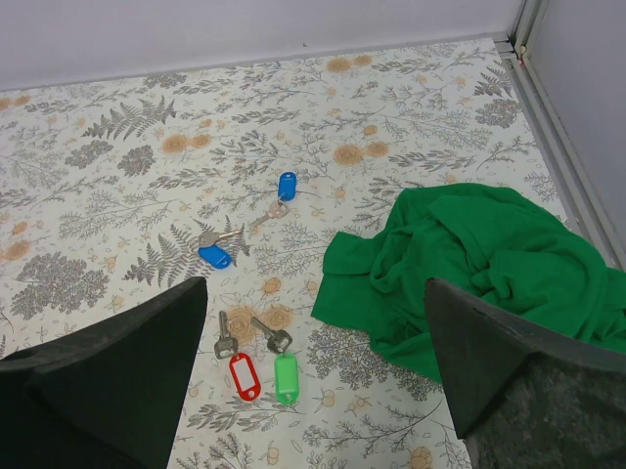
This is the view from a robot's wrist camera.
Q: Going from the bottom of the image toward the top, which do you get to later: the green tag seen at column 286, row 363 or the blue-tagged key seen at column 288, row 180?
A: the blue-tagged key
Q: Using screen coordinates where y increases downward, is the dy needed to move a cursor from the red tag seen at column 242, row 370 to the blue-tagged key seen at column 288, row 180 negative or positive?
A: negative
